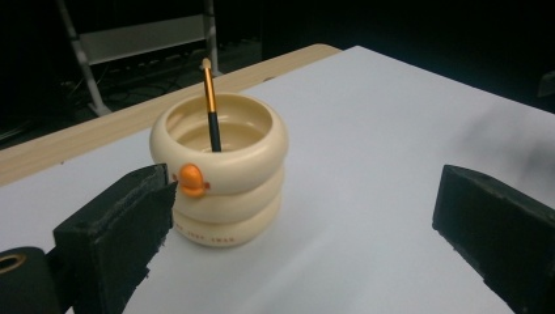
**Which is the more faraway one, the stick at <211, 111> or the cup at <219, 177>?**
the stick

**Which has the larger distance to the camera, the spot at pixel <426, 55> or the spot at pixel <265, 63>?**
the spot at pixel <426, 55>

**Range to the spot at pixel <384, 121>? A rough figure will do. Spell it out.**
forty-one centimetres

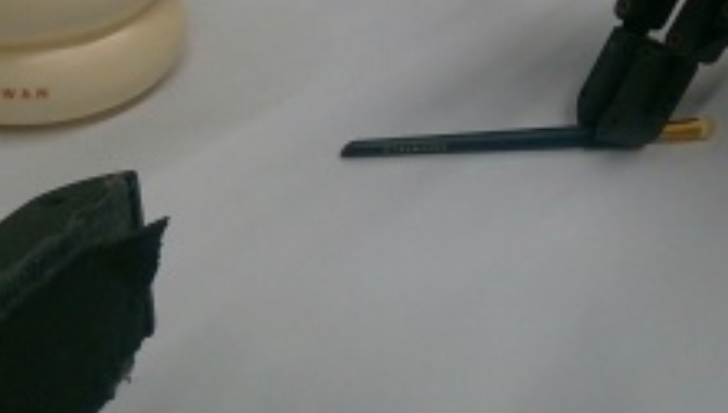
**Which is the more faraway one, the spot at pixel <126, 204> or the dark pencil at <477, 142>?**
the dark pencil at <477, 142>

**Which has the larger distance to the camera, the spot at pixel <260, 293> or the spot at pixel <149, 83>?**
the spot at pixel <149, 83>

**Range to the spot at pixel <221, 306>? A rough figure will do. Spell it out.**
twenty-two centimetres

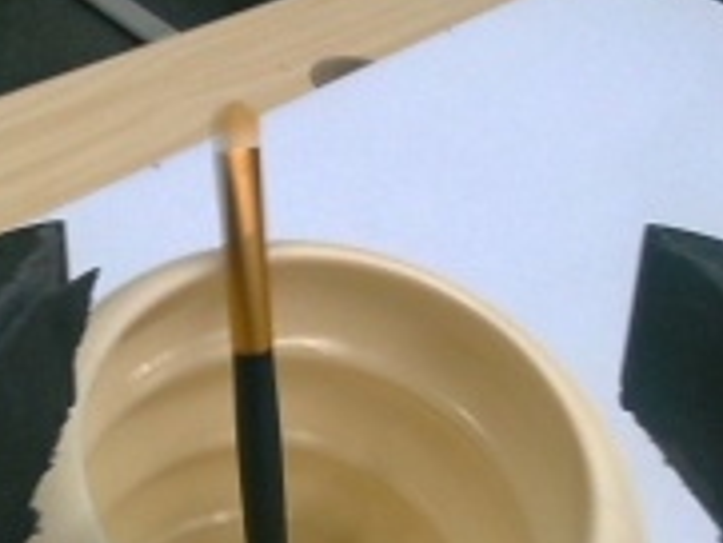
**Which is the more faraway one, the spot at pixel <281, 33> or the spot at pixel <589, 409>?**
the spot at pixel <281, 33>

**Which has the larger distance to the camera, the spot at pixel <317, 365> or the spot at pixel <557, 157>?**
the spot at pixel <557, 157>

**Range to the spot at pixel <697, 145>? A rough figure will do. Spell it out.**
forty-two centimetres

